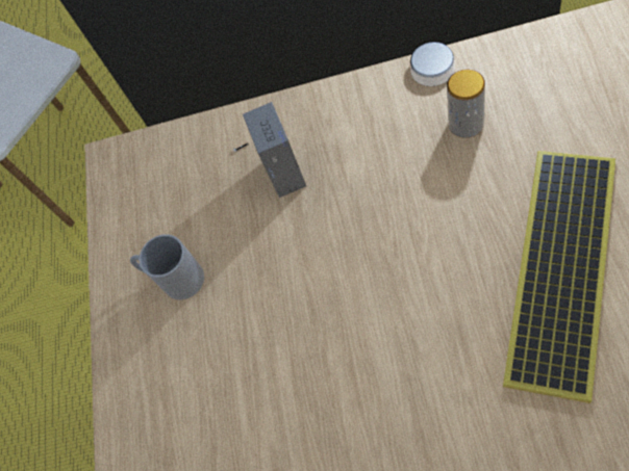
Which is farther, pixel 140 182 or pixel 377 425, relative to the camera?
pixel 140 182

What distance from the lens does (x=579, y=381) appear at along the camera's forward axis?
1.076 meters

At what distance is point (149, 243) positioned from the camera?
4.048ft

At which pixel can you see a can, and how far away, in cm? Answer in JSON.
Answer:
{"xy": [432, 63], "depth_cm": 137.4}

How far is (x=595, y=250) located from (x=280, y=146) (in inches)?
21.57

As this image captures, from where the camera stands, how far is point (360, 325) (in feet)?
3.934

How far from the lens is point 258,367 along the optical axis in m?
1.201

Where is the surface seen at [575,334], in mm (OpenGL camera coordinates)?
(407, -154, -1106)

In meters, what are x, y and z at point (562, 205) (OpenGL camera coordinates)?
(0.421, 0.051, -1.208)

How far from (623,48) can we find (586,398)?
68.3cm

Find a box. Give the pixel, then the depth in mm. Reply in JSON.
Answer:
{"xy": [274, 149], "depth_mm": 1217}

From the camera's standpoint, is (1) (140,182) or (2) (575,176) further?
(1) (140,182)

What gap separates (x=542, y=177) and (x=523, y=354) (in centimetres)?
32.3

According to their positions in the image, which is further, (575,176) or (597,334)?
(575,176)

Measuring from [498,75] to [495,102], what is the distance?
0.209ft

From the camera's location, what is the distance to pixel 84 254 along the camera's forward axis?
8.052 ft

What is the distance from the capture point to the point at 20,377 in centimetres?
228.6

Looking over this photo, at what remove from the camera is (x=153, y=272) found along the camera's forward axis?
1.266m

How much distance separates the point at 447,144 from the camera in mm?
1328

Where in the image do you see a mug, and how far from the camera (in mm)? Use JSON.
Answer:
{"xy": [165, 260], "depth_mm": 1296}
